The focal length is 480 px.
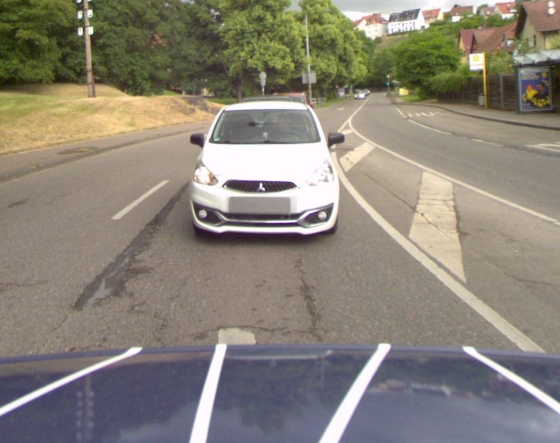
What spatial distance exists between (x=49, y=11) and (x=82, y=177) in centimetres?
2977

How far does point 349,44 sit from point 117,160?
59.2 metres

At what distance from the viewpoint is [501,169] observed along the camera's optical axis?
422 inches

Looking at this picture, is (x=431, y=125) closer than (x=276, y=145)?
No

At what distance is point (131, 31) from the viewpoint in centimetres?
4557

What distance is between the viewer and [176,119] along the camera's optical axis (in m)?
25.9

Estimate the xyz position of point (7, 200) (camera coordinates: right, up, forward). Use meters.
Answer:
(-4.74, 0.31, 8.03)

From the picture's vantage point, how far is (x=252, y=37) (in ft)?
138

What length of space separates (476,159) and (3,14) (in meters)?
38.2

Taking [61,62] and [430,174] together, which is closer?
[430,174]

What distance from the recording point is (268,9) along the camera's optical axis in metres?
42.9

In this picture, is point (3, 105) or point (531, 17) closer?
point (3, 105)

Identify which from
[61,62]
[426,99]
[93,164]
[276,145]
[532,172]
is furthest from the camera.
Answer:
[426,99]

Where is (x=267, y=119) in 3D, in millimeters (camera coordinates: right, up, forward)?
(-193, 1315, 6230)

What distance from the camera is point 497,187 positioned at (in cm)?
888

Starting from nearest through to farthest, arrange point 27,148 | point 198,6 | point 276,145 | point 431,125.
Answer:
1. point 276,145
2. point 27,148
3. point 431,125
4. point 198,6

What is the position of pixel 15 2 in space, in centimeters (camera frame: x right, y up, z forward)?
(-2032, 1623, 3223)

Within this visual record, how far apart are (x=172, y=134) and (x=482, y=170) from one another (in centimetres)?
1261

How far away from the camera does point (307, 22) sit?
1977 inches

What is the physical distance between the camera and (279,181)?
16.4ft

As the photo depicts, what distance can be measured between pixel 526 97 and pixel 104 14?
122ft

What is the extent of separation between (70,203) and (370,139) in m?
11.8

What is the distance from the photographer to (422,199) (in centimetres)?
799
